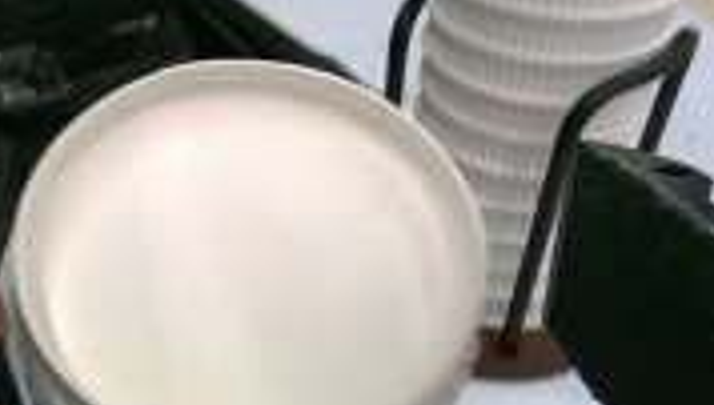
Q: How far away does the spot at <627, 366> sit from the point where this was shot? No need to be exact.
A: 10 centimetres
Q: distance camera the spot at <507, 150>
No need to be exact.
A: 31 centimetres
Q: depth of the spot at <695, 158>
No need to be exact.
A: 48 centimetres
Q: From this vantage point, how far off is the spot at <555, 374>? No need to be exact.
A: 35 centimetres
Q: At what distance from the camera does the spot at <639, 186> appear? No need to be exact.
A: 10 centimetres
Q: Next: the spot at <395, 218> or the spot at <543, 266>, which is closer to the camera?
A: The spot at <395, 218>
